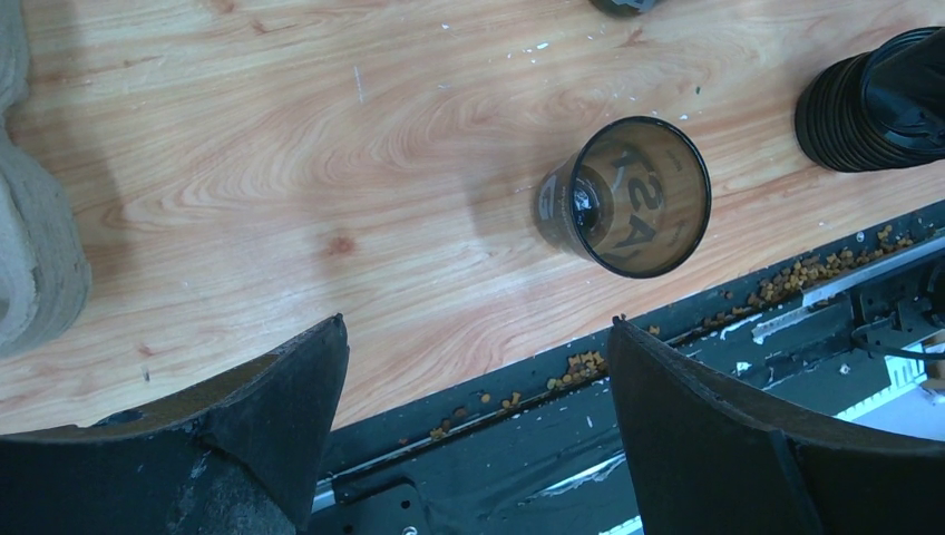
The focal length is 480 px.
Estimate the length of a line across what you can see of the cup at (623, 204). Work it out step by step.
Real size ≈ 9.6 cm
Edge pixels: (598, 262), (661, 120)
Size in pixels = √((661 − 598)² + (262 − 120)²) = 155 px
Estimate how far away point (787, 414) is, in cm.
8.0
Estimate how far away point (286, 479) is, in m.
0.100
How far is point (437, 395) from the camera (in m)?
0.353
